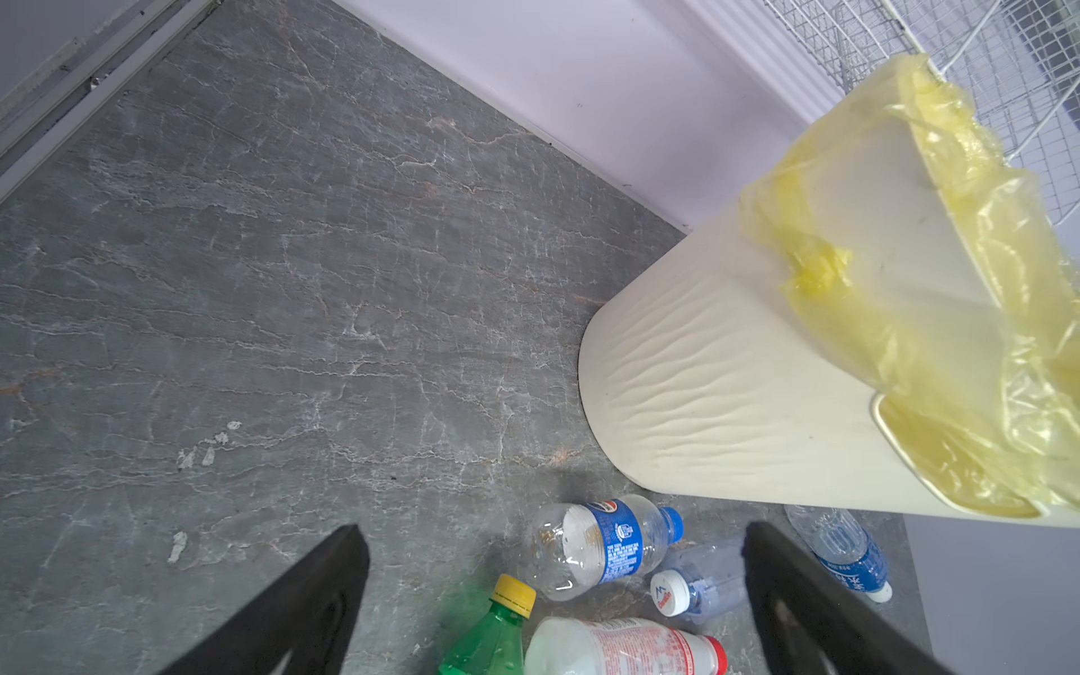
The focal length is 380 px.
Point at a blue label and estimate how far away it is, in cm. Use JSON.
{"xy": [620, 530], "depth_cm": 31.0}
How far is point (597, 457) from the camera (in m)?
0.39
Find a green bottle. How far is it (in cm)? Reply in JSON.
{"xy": [485, 652], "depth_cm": 24.8}
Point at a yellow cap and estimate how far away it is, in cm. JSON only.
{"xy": [515, 594], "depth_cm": 27.0}
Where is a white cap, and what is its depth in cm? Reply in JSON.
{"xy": [669, 589], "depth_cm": 33.8}
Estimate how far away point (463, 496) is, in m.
0.31
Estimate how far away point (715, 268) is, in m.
0.25
